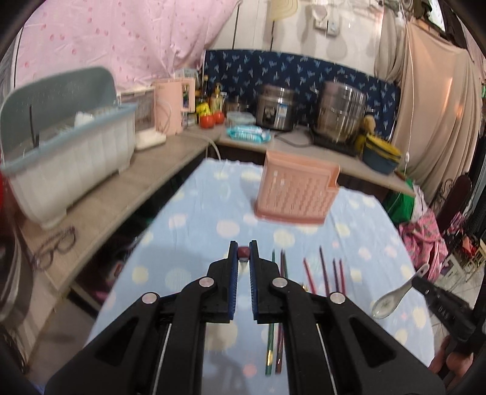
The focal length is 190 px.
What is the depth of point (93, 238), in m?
0.255
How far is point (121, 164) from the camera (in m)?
0.430
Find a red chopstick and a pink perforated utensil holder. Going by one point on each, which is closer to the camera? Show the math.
Red chopstick: at (307, 272), depth: about 32.6 cm
Pink perforated utensil holder: at (299, 188), depth: about 38.7 cm
Comparison: 32.6 < 38.7
Closer to the camera: red chopstick
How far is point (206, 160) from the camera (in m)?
0.662
